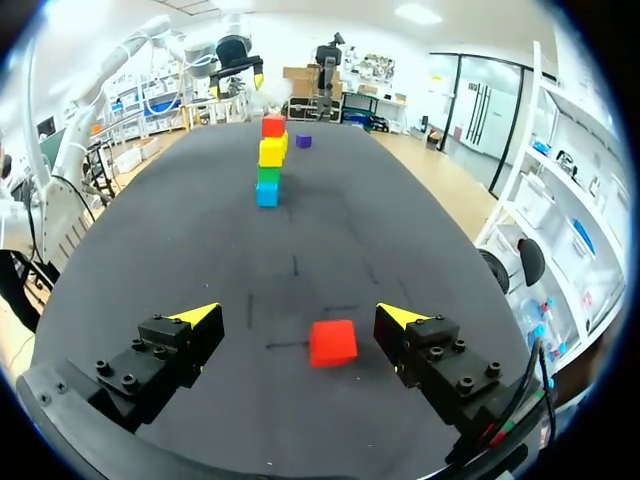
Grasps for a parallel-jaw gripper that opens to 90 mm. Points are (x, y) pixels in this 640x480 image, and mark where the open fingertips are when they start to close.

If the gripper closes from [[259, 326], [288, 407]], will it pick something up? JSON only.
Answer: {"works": false, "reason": "misses"}

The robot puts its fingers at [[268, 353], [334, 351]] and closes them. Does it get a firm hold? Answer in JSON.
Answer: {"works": false, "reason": "finger_hits_object"}

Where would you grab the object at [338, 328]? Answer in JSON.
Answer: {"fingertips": [[297, 349], [360, 346]]}

